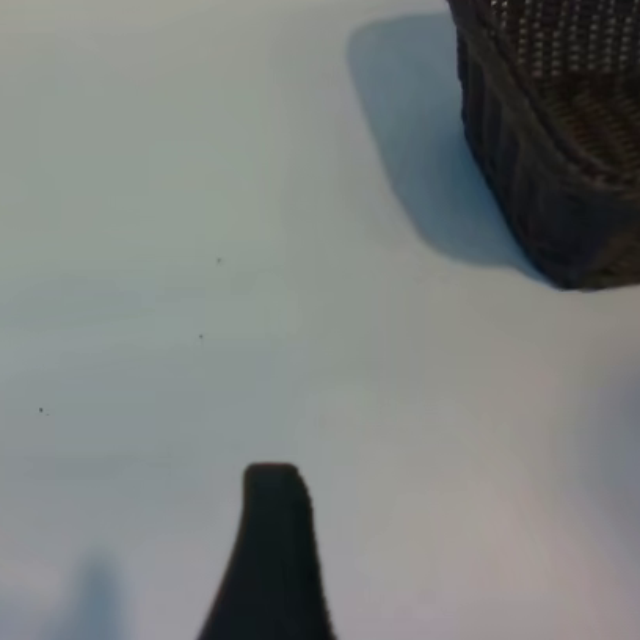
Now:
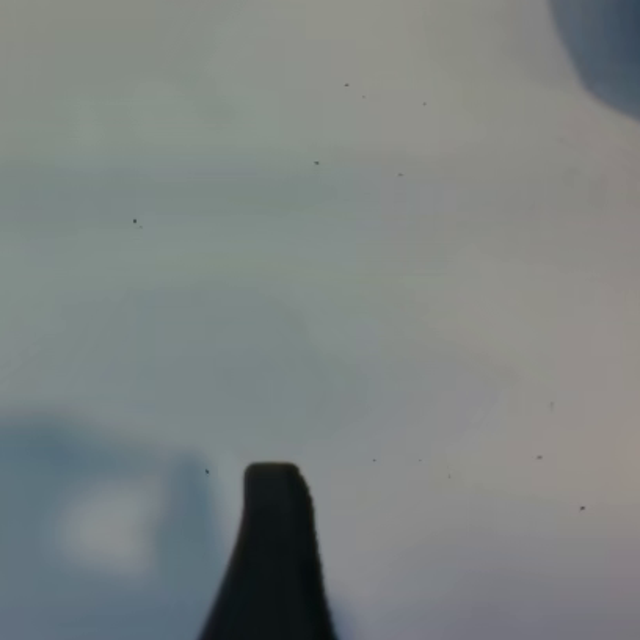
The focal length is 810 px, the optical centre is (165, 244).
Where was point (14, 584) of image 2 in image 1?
out of view
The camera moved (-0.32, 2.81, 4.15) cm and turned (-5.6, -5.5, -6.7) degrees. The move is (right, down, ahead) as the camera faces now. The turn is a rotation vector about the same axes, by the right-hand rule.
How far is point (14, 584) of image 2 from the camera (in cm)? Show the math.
Match in image 1: out of view, so can't triangulate
Depth ≈ 19.1 cm
